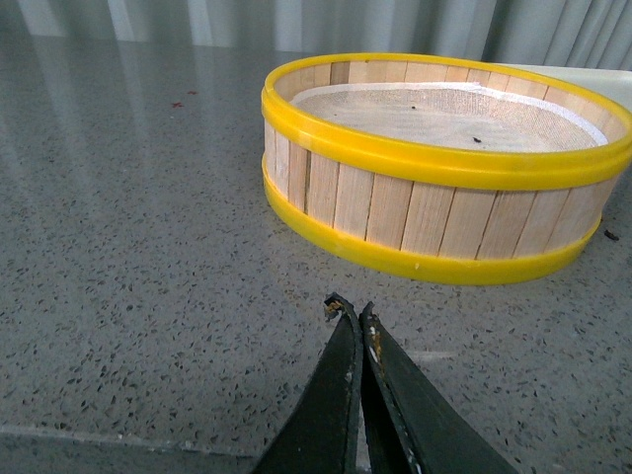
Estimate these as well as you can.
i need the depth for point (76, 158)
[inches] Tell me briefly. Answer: In this image, the depth of point (76, 158) is roughly 11.5 in.
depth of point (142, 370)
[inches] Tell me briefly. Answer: Measured from the camera, point (142, 370) is 5.7 in away.
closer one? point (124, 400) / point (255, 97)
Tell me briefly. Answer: Of point (124, 400) and point (255, 97), the camera is closer to point (124, 400).
